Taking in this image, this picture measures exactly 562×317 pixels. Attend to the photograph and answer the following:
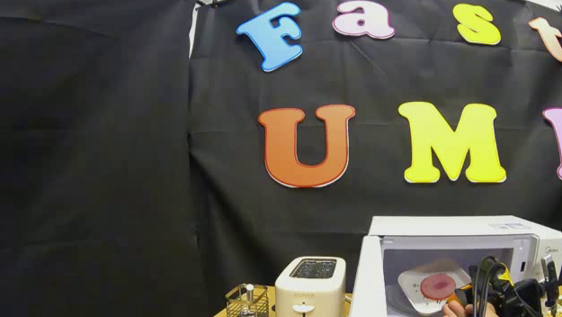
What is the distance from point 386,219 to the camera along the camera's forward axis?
2.145 feet

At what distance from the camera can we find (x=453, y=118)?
2.628ft

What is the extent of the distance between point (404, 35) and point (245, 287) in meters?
1.038

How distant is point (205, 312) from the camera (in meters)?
0.845

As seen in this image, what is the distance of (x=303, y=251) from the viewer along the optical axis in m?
0.835

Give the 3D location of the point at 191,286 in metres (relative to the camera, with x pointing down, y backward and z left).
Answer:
(0.471, -0.832, 0.306)

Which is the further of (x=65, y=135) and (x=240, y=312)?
(x=65, y=135)

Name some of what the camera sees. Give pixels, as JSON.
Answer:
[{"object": "microwave", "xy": [461, 263]}]

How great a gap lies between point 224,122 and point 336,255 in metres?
0.620

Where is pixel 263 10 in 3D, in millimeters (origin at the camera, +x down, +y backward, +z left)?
(-715, -1061, 74)

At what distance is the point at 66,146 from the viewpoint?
0.619m

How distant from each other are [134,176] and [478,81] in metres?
1.162

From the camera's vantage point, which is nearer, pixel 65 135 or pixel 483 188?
pixel 65 135

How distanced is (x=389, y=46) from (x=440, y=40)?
0.200m

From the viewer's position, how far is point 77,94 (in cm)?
65.9

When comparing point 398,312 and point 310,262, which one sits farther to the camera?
point 310,262

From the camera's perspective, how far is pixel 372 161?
84.6cm

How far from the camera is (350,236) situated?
31.92 inches
